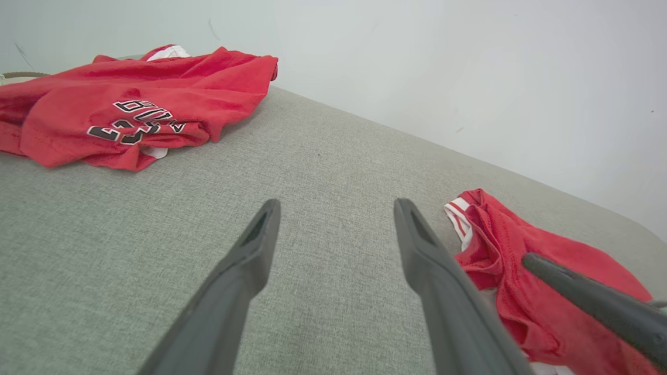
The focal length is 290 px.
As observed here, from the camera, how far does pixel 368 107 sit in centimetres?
61.4

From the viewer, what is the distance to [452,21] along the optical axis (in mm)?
526

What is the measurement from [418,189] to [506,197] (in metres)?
0.157

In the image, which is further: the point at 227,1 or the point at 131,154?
the point at 227,1

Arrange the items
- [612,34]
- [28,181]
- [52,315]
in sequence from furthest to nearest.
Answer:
[612,34] > [28,181] > [52,315]

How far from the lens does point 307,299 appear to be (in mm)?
169

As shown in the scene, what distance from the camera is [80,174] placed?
18.4cm

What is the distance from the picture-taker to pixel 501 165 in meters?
0.657

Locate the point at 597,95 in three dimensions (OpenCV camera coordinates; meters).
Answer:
(0.545, -0.192, 0.564)

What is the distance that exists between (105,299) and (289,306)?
9.5 cm

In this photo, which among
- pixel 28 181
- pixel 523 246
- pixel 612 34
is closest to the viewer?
pixel 28 181

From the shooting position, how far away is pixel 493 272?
20.9 cm

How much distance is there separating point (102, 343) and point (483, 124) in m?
0.691

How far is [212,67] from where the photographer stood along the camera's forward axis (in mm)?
314

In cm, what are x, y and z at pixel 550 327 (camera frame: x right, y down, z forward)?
(14.6, 9.4, 17.8)

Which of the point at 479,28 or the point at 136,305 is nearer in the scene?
the point at 136,305

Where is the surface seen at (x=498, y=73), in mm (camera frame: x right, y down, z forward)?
(329, -229, 562)

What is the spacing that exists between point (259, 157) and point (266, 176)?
2.7cm

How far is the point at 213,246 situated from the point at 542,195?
0.481 meters

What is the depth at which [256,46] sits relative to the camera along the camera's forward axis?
22.31 inches

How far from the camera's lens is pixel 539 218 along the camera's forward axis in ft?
1.142

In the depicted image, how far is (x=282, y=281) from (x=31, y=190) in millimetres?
167

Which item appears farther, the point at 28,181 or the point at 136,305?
the point at 28,181
